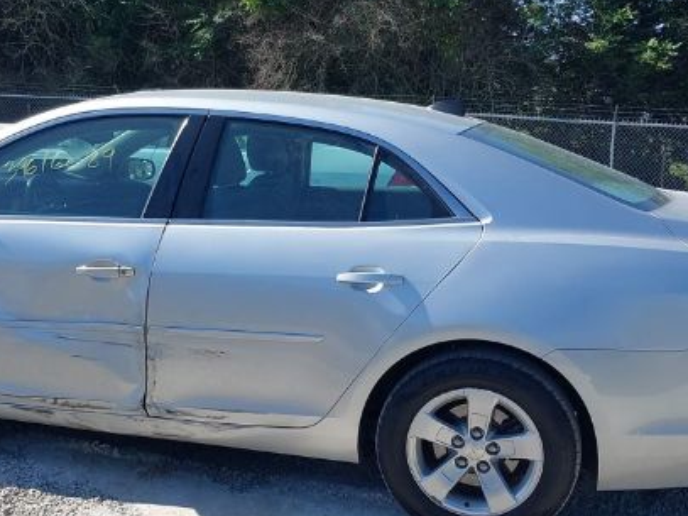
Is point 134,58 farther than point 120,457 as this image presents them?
Yes

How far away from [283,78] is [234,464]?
1634 cm

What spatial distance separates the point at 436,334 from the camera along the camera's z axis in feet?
16.2

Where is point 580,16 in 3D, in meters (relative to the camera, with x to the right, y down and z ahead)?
(3.77, -3.86, 21.68)

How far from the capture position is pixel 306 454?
5.24m

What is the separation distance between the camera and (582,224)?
5054mm

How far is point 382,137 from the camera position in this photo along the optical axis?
5282mm

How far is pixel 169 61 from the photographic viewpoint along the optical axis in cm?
2296

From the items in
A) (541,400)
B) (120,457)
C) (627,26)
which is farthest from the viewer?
(627,26)

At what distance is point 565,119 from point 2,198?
1460 cm

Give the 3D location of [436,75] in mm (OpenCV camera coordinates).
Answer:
(1493, -2955, 21705)

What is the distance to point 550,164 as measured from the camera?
17.6 feet

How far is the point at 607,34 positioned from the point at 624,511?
662 inches

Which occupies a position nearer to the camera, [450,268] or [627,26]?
[450,268]

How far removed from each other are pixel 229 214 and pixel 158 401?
0.81 meters

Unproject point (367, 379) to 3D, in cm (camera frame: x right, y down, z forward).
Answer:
(9, 47, 503)

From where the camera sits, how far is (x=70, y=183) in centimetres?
557

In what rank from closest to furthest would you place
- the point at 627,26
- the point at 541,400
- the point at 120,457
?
the point at 541,400 < the point at 120,457 < the point at 627,26

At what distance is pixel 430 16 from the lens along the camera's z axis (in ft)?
69.5

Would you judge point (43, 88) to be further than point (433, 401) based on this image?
Yes

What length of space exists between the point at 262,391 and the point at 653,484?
1.52 m

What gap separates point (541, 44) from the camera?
2170 centimetres

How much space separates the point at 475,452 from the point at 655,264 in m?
0.94
